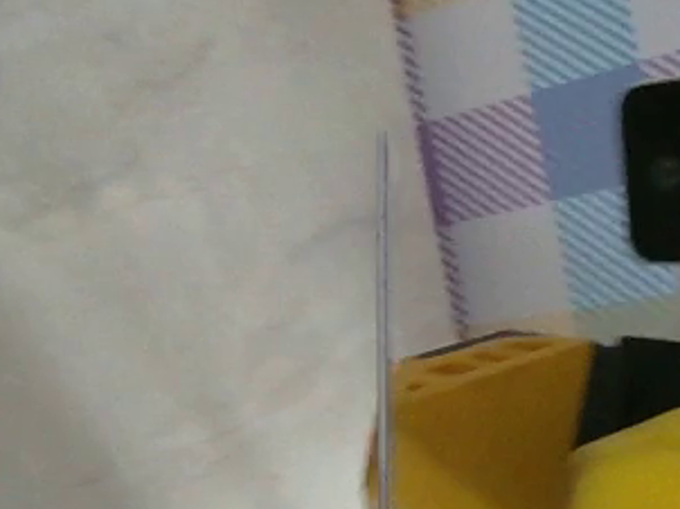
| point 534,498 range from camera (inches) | 6.9 |
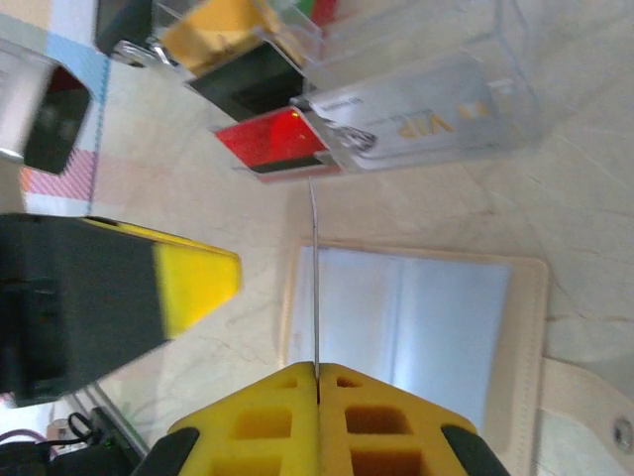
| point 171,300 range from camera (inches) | 5.3 |
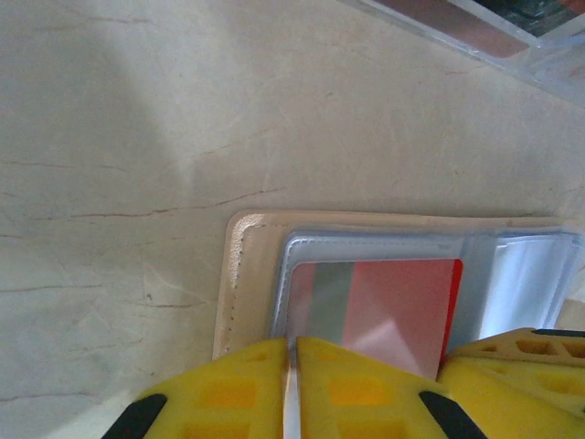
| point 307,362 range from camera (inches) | 2.9 |
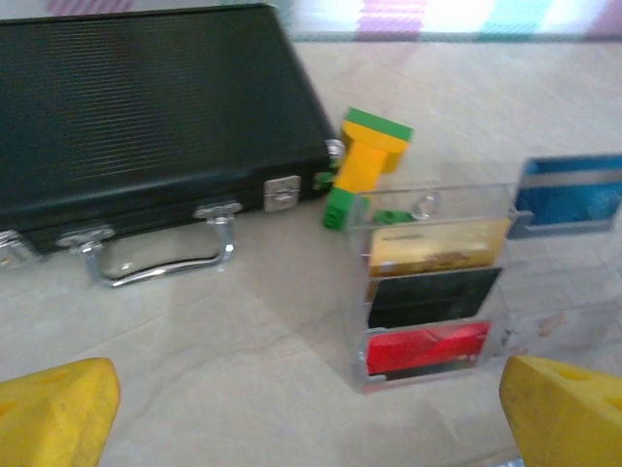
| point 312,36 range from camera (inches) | 18.7 |
